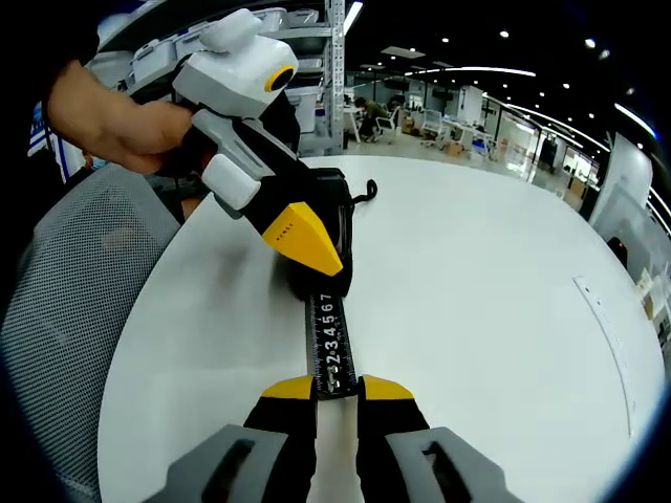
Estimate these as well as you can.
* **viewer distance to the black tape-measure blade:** 0.140 m
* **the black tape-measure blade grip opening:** 0.022 m
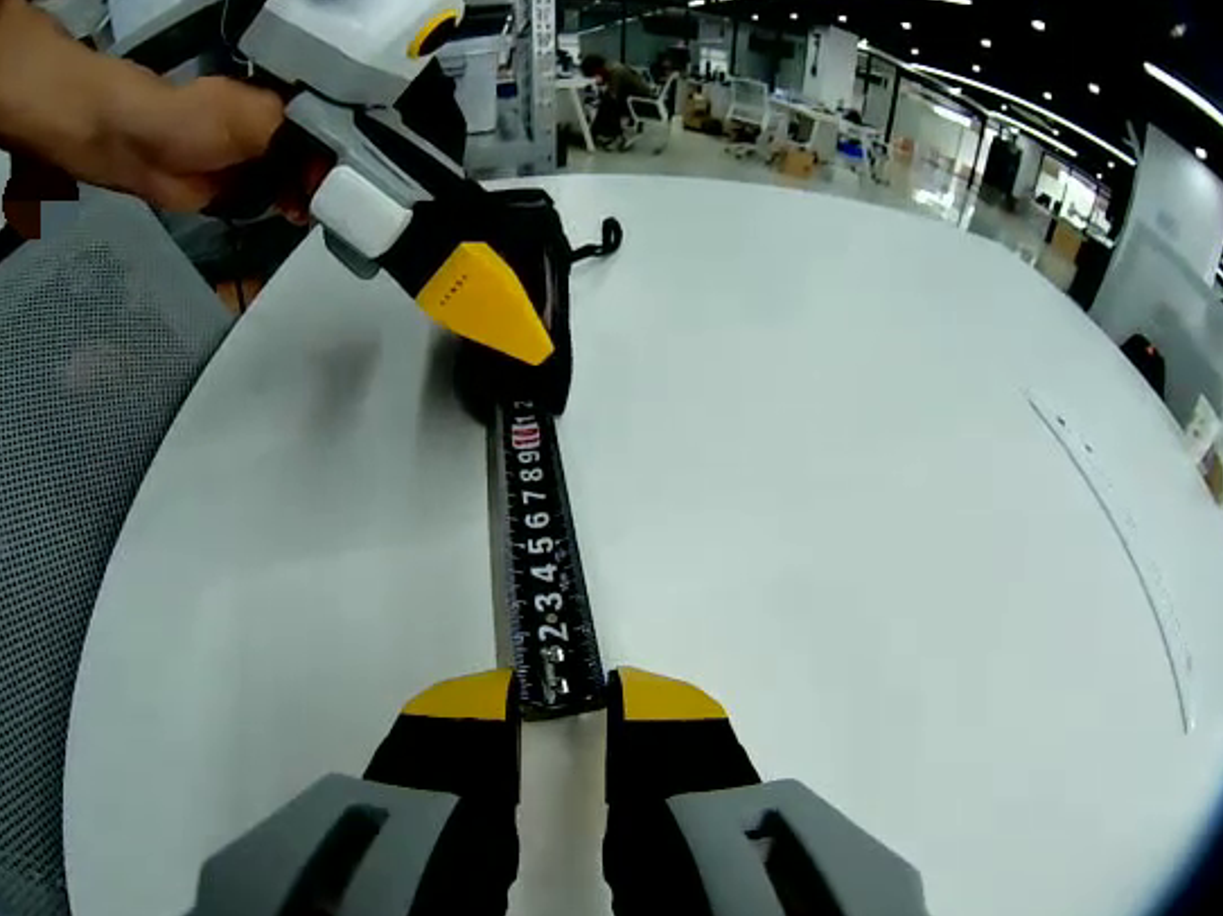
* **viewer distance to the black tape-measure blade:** 0.120 m
